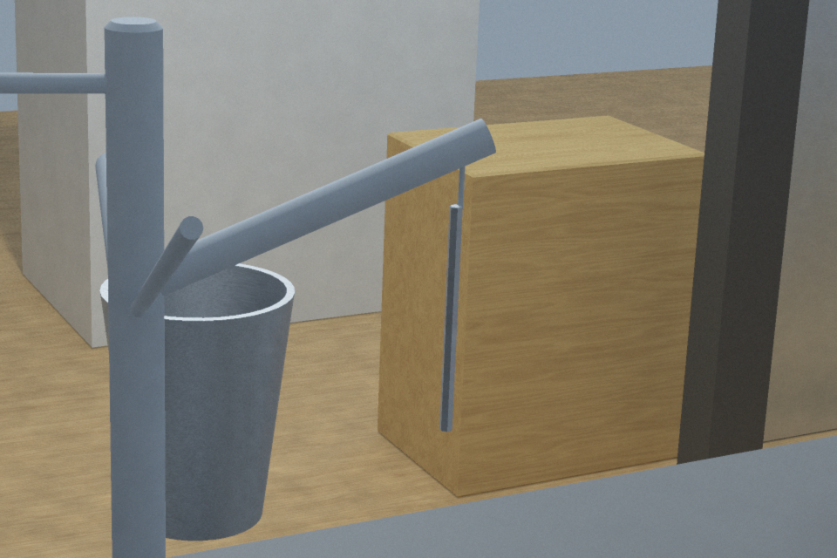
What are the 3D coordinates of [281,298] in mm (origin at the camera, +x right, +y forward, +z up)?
(-55, 718, -8)

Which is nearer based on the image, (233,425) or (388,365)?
(233,425)

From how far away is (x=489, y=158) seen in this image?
8.826 ft

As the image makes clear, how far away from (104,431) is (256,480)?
7.491ft

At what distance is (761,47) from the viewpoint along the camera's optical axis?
2.474 m

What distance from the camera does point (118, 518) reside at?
57.3cm

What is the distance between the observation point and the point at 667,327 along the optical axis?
111.70 inches

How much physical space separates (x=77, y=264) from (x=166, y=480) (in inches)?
106.10

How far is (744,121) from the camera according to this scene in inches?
98.32

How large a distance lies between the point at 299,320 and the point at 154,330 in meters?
2.940

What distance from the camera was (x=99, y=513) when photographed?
264.8cm

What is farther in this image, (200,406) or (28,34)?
(28,34)

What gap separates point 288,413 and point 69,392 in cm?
38.6

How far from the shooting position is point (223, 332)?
0.673m

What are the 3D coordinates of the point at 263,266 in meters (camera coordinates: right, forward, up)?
(-0.295, 3.420, 0.024)

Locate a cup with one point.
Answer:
[221,398]

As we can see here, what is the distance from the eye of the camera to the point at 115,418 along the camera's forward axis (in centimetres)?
56.3

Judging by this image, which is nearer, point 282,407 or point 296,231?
point 296,231
